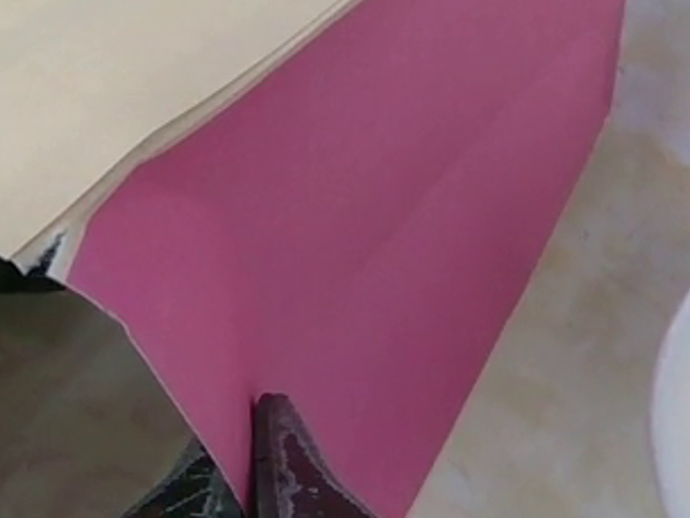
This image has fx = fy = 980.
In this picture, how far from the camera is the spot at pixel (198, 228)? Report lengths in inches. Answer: The camera is 4.3 in from the spot at pixel (198, 228).
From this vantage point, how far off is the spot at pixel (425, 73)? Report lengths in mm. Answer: 165 mm or so.
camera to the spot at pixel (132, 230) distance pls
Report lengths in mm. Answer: Depth: 98 mm.
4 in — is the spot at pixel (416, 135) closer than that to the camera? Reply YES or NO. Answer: NO
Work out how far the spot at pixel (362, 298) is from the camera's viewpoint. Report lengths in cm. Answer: That's 16.2 cm.
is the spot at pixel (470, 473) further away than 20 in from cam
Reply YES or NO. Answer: NO
